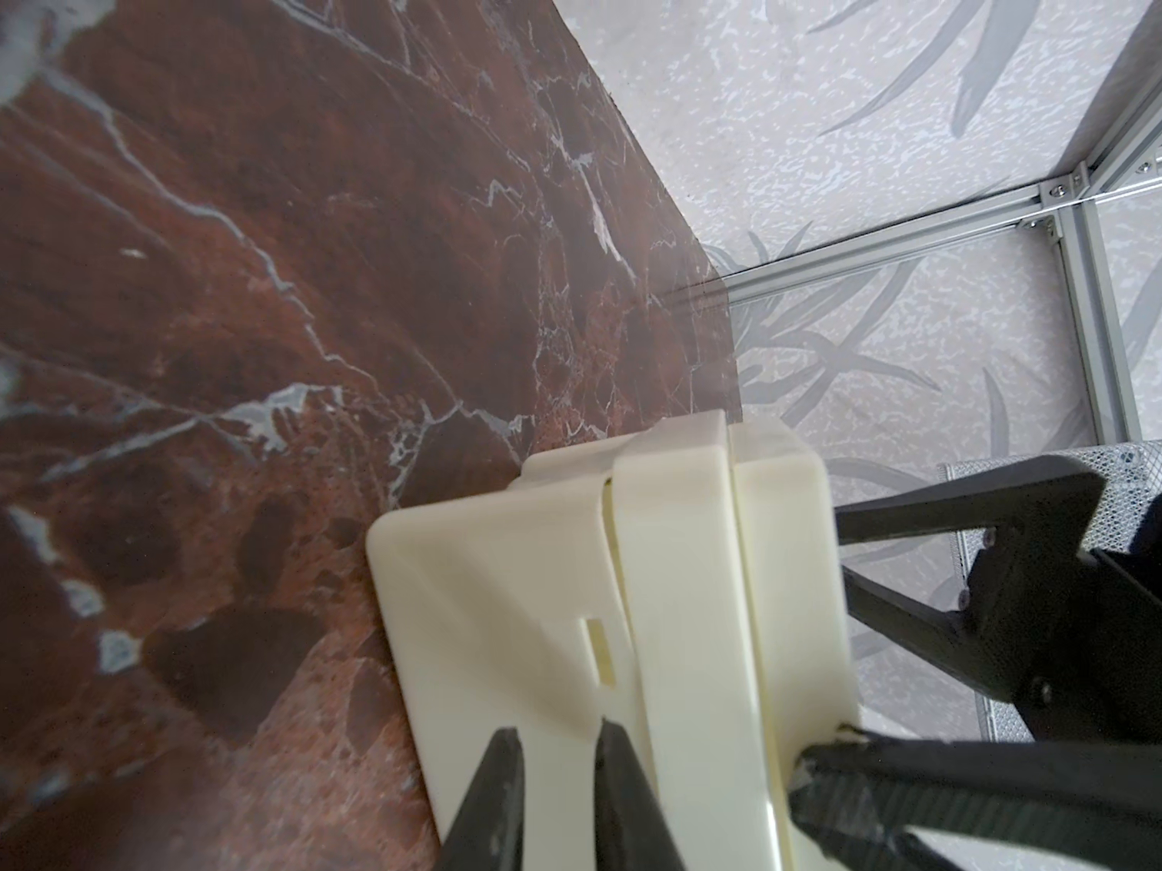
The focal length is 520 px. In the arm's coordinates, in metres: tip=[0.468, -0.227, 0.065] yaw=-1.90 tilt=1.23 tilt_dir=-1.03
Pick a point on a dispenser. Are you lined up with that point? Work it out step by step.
Dispenser: pixel (527, 623)
Where the gripper would land if it went straight down: (363, 733)
Offset right in the image ≈ 0.002 m
Offset up in the image ≈ 0.021 m
Image right, in the arm's axes = (cos(yaw), sin(yaw)) = (cos(-1.90), sin(-1.90)) = (-0.323, -0.946)
Image up, in the arm's axes = (-sin(yaw), cos(yaw)) = (0.946, -0.323)
Move = offset right × image right + offset up × image up = 0.002 × (-0.323, -0.946) + 0.021 × (0.946, -0.323) = (0.019, -0.009) m
Goal = tip + move = (0.468, -0.227) + (0.019, -0.009) = (0.487, -0.236) m
Distance to move = √(0.019² + (-0.009)²) = 0.021 m
Lined up (within 0.02 m)? 0.021 ≥ 0.02, so no
